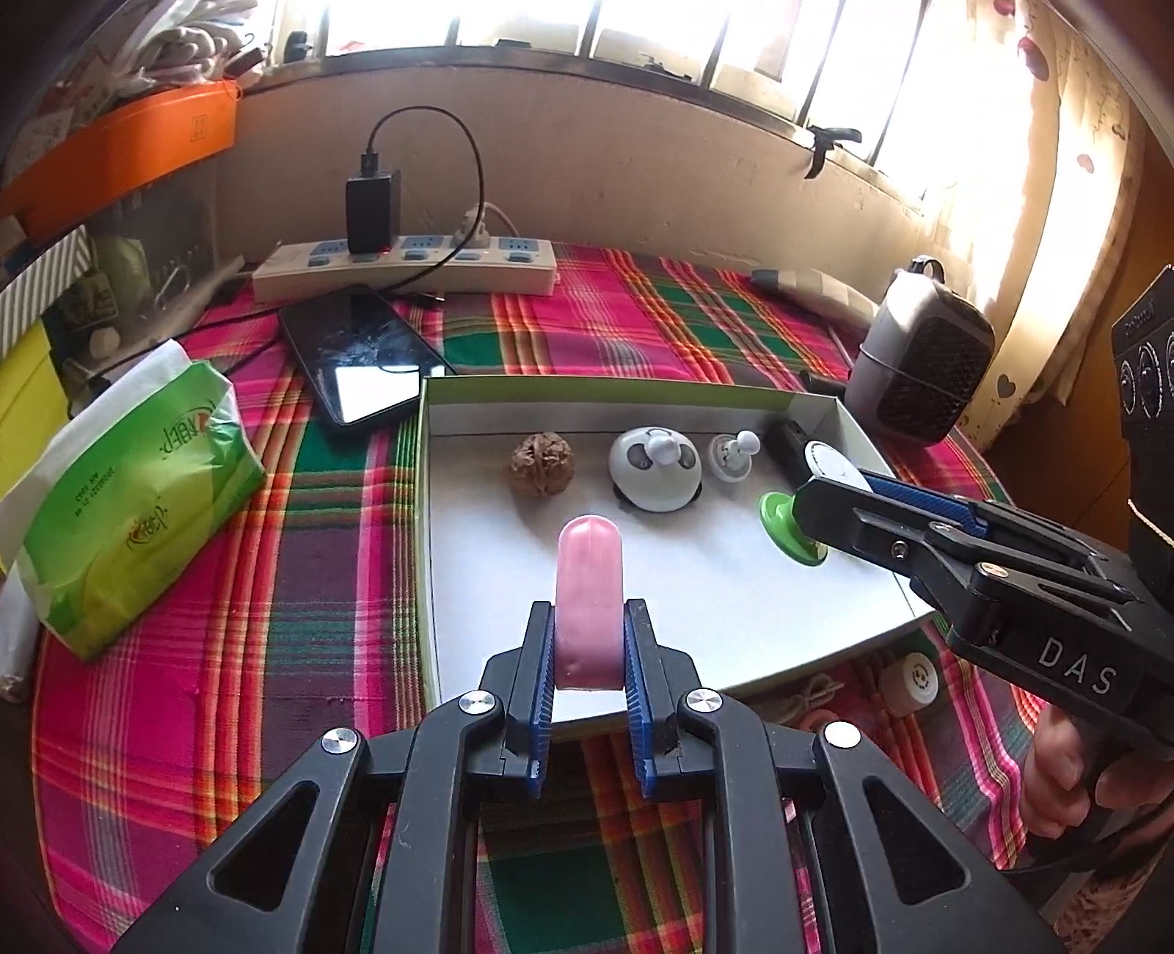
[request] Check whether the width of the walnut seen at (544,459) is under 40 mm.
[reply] yes
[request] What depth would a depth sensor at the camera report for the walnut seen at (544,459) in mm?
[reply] 181 mm
